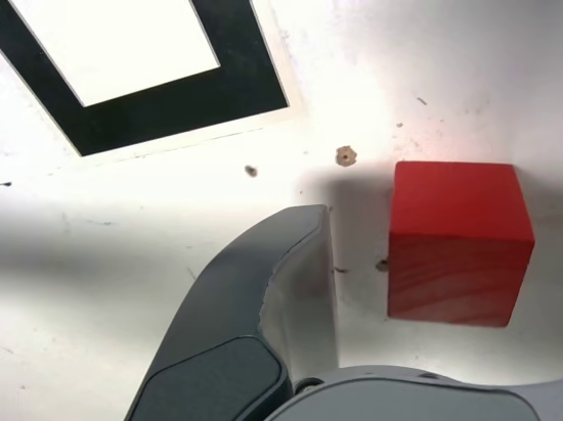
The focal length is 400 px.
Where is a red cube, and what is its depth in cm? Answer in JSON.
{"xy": [461, 234], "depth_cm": 11.0}
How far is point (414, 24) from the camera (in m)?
0.112
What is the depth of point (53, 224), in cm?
20.2
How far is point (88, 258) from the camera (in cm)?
21.6
